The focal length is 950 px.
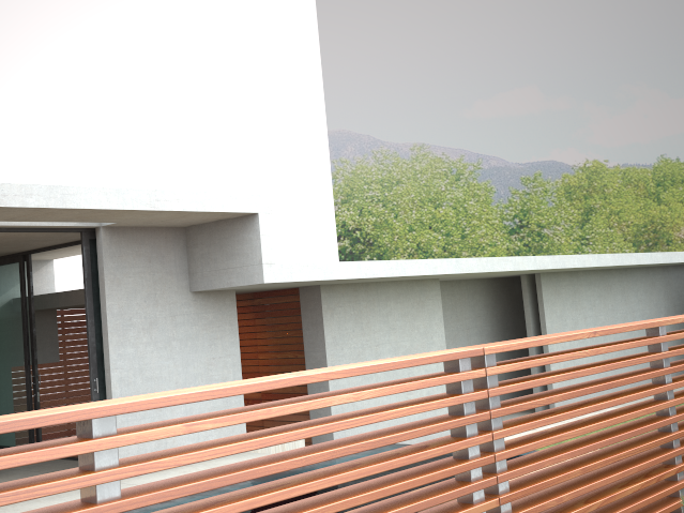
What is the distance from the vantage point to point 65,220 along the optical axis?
11.1 metres

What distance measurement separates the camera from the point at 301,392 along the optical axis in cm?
1593

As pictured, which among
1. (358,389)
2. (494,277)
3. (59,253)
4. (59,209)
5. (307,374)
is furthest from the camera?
(494,277)

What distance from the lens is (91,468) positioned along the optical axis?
2.52 m

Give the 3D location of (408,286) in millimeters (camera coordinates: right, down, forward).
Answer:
(1171, 532, 17046)

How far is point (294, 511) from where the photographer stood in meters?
3.07

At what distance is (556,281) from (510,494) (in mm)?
17607

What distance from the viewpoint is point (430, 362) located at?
3.64m

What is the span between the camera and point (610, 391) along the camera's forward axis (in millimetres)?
22438

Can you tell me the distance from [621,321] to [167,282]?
13790 mm

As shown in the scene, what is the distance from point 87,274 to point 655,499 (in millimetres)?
8789

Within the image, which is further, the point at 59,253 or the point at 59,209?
the point at 59,253

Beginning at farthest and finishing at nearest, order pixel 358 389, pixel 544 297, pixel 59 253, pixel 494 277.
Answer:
pixel 494 277 → pixel 544 297 → pixel 59 253 → pixel 358 389

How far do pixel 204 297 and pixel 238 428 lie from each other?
6.44 ft

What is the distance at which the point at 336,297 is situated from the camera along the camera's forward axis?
51.0 ft

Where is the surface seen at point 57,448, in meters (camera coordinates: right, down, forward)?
(-0.73, 0.49, 2.39)

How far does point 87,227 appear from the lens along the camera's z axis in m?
12.2

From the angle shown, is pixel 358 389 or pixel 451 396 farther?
pixel 451 396

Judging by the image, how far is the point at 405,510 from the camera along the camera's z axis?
343 centimetres

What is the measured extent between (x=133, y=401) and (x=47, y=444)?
259 mm

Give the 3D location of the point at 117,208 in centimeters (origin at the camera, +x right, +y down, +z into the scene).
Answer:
(-255, -54, 1057)

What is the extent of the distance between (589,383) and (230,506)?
8.02 feet
